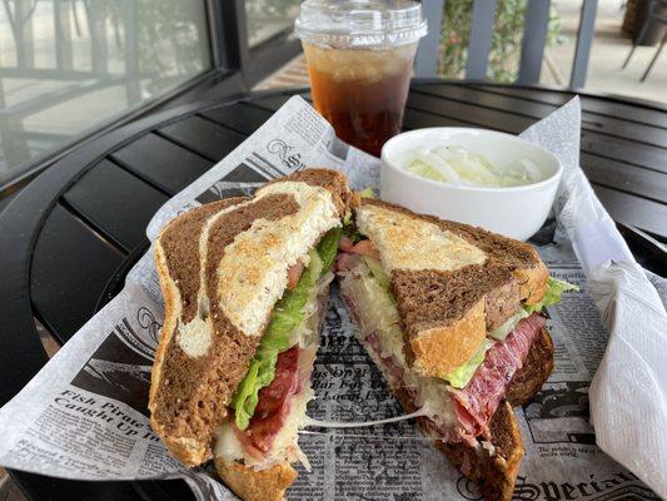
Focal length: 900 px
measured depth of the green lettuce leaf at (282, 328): 17 inches.
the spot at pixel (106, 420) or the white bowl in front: The spot at pixel (106, 420).
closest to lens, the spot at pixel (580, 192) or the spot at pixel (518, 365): The spot at pixel (518, 365).
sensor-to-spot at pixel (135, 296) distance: 17 inches.
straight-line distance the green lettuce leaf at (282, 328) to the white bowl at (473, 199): 5 inches.
